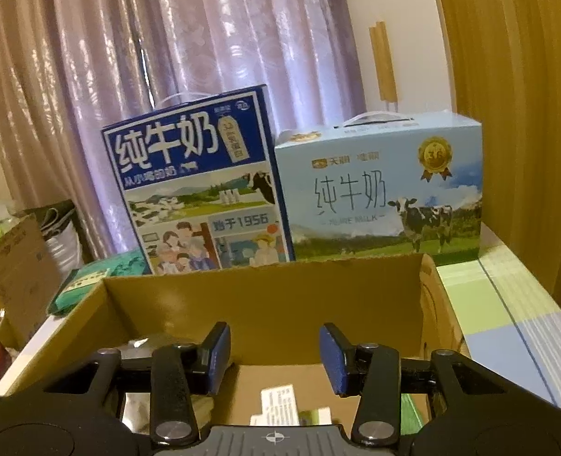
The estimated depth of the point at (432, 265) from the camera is 25.7 centimeters.
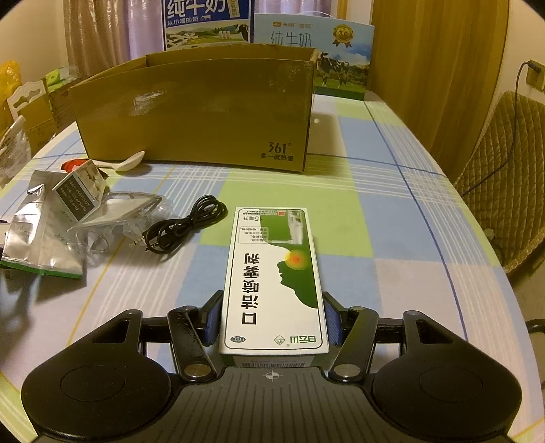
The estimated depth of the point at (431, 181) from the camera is 29.9 centimeters.
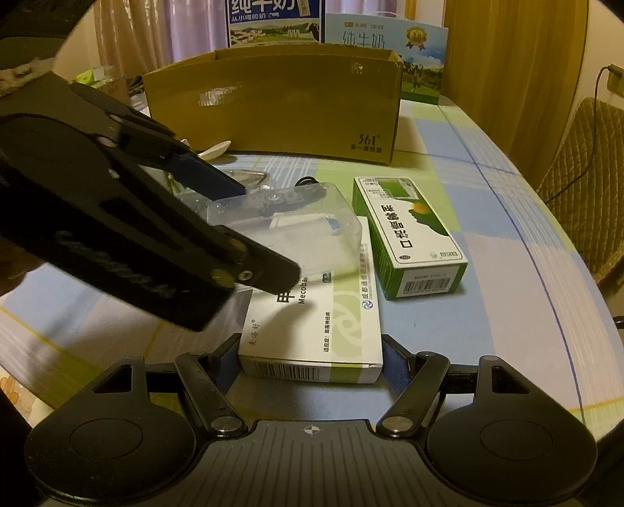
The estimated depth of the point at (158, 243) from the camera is 6.9 centimeters.
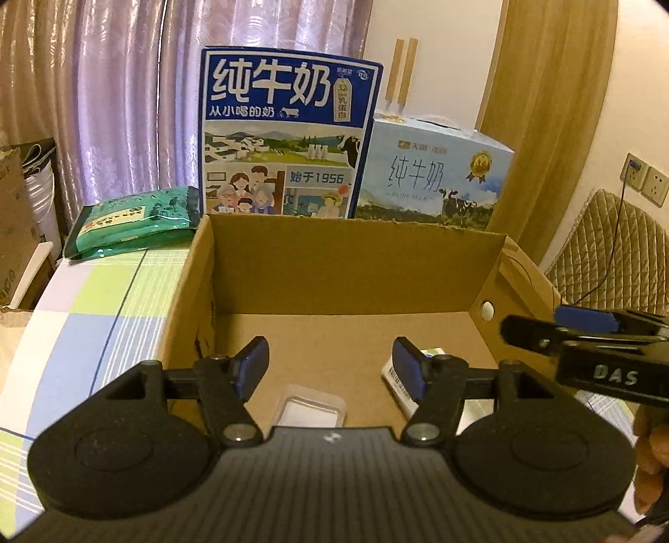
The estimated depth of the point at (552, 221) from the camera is 82.1 centimeters.
